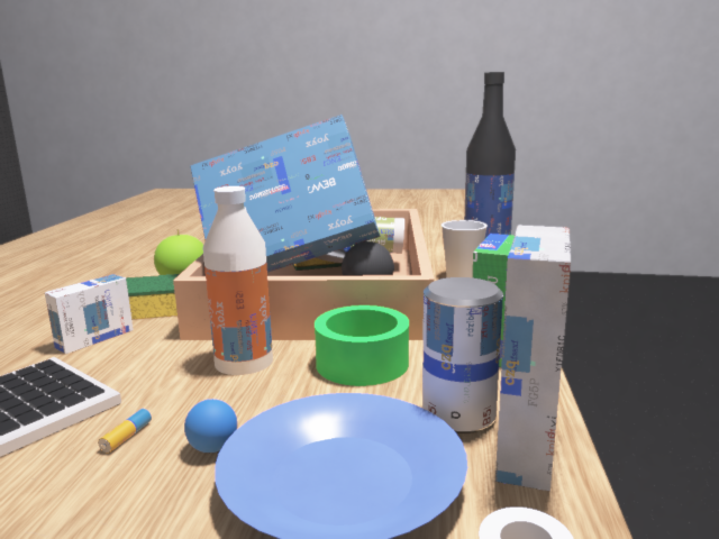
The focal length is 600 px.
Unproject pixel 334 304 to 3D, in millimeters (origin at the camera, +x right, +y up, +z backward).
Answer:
(-29, -41, -688)

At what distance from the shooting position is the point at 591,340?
8.700ft

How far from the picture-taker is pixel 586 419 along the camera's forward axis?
2.039m

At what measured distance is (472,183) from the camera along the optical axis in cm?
93.1

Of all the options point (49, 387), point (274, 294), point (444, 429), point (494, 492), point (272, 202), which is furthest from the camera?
point (272, 202)

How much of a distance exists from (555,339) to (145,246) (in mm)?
918

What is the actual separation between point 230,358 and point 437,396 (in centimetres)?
22.9

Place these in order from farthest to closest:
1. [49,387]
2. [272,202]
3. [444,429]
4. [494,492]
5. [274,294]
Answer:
1. [272,202]
2. [274,294]
3. [49,387]
4. [444,429]
5. [494,492]

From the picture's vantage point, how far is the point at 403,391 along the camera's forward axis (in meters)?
0.582

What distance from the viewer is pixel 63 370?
60.6 centimetres

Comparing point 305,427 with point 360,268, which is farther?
point 360,268

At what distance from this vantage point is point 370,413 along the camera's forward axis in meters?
0.516

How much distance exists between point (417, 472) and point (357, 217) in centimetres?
34.2

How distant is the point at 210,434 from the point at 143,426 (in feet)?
0.300

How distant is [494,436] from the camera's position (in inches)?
19.89

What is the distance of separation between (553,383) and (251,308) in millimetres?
314

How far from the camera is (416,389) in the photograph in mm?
586

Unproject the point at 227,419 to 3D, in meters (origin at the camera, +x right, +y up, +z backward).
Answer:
(-0.106, -0.120, -0.479)

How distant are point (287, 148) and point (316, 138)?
3.9 cm

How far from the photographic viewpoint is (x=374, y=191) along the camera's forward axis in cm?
167.1

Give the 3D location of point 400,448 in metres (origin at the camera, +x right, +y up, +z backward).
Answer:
(0.033, -0.145, -0.481)

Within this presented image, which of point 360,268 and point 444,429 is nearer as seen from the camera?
point 444,429
